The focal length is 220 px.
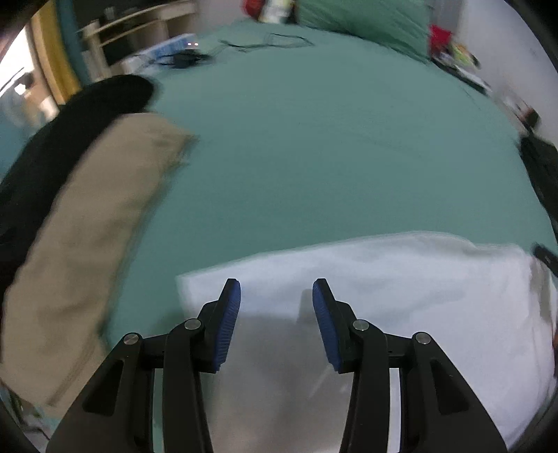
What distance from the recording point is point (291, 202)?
17.1cm

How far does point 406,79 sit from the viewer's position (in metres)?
0.37

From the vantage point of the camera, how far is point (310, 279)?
0.452 ft

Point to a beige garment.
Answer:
(87, 227)

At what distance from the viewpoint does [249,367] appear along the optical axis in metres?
0.11

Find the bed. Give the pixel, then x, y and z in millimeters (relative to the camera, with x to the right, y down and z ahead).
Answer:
(331, 139), at (59, -96, 213)

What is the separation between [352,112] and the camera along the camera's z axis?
24.7cm

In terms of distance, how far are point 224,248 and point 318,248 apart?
0.07 meters

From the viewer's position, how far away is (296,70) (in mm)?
317

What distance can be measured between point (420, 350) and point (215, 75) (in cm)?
43.6

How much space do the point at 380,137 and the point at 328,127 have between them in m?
0.07

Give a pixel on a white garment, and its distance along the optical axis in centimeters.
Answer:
(400, 289), 12.9 centimeters

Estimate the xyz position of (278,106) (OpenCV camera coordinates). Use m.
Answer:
(0.001, -0.155, 0.243)

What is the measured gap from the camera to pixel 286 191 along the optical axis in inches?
6.92

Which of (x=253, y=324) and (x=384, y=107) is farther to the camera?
(x=384, y=107)

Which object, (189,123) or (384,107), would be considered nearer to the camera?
(189,123)

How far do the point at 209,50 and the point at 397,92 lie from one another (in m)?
0.48

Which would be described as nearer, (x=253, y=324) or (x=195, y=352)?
(x=195, y=352)

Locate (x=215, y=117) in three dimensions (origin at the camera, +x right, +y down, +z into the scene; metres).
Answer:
(-0.075, -0.135, 0.230)

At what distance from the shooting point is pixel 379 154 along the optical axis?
0.20 metres
